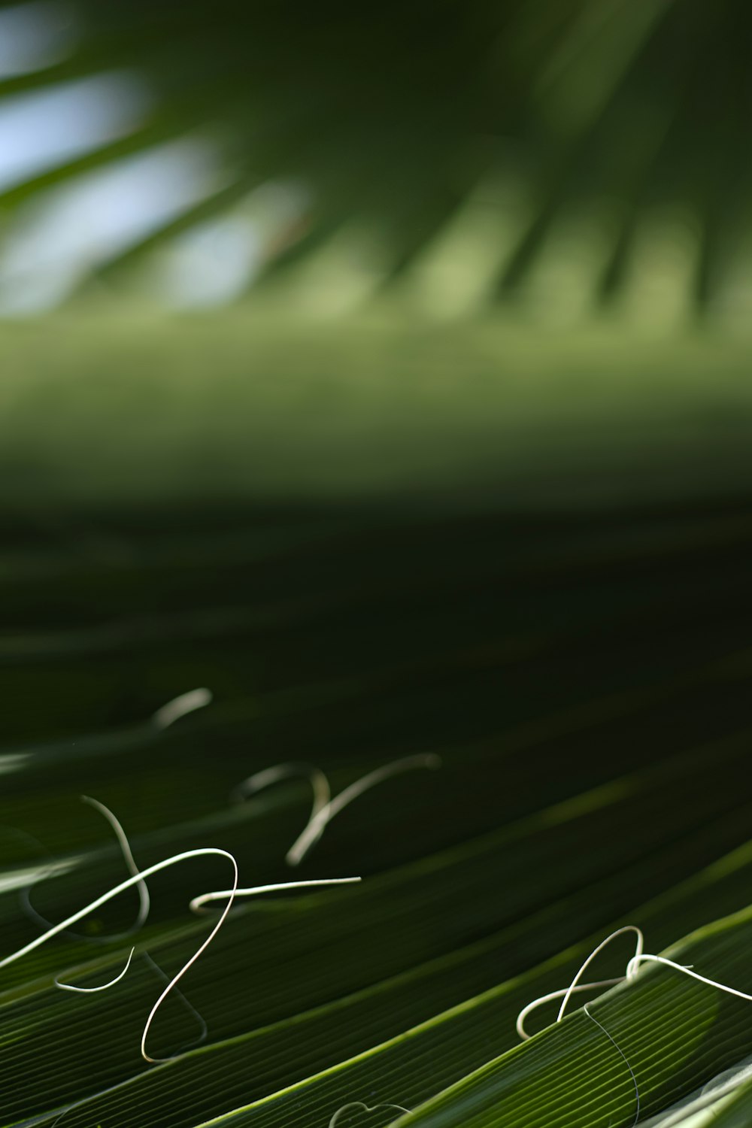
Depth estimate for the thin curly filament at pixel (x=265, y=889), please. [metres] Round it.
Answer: Approx. 0.25 m
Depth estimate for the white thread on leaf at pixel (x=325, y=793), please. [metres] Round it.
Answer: Approx. 0.27 m
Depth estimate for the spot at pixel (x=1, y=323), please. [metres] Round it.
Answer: Approx. 0.34 m
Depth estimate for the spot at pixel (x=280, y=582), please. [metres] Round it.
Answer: Approx. 0.31 m
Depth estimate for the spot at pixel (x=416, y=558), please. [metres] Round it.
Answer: Approx. 0.31 m
